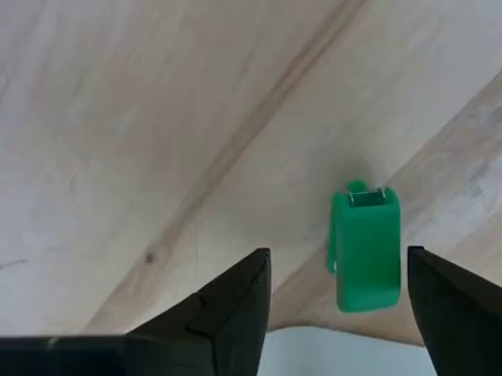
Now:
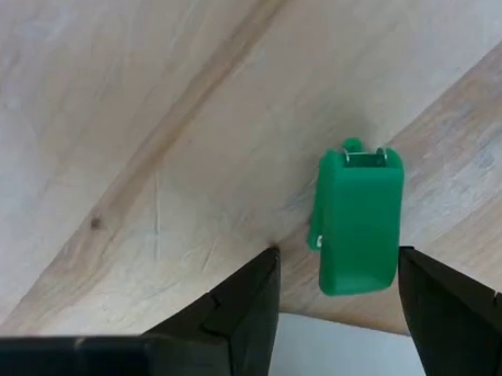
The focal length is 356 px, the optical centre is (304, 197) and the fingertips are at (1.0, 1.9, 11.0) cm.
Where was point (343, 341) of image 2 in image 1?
[362, 351]
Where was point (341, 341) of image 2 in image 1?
[360, 351]
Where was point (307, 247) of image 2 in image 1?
[325, 270]
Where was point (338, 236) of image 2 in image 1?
[348, 263]
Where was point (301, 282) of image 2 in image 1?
[321, 301]
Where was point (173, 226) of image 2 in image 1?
[211, 257]
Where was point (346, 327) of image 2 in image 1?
[365, 338]
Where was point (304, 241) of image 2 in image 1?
[322, 265]
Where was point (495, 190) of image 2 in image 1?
[488, 215]
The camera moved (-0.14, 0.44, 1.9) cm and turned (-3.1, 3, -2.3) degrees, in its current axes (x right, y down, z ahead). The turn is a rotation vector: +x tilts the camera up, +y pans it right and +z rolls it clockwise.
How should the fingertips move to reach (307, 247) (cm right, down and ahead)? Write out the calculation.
Match in image 1: (325, 270)
Lens distortion: small
Without the rotation = (325, 270) rotated by (3.1, -3, 2.3) degrees = (304, 250)
Disparity in x = 304 - 307 = -3 px, too small to triangulate
Depth by eye ≈ 11.3 cm
Right of the camera = (x - centre x) · depth / focal length = (307 - 304) · 11.3 / 356 = 0.1 cm
Down from the camera = (y - centre y) · depth / focal length = (247 - 197) · 11.3 / 356 = 1.6 cm
Offset = (right, down, depth) - fingertips = (0.1, 1.6, 11.3) - (1.0, 1.9, 11.0) = (-0.9, -0.3, 0.3) cm
Between the fingers? yes
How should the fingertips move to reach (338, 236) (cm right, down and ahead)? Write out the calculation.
Match in image 1: (348, 263)
Lens distortion: small
Without the rotation = (348, 263) rotated by (3.1, -3, 2.3) degrees = (327, 244)
Disparity in x = 327 - 338 = -11 px
Pixels from centre = 327 - 304 = 23 px
Depth = (focal length · move right - pixels from centre · move ahead) / disparity = (356 · (-0.14) - 23 · 1.9) / (-11) = (-49.84 - 43.7) / (-11) = -93.54 / (-11) = 8.5 cm
Right of the camera = (x - centre x) · depth / focal length = (338 - 304) · 8.5 / 356 = 0.8 cm
Down from the camera = (y - centre y) · depth / focal length = (236 - 197) · 8.5 / 356 = 0.9 cm
Offset = (right, down, depth) - fingertips = (0.8, 0.9, 8.5) - (1.0, 1.9, 11.0) = (-0.2, -1.0, -2.5) cm
Between the fingers? maybe
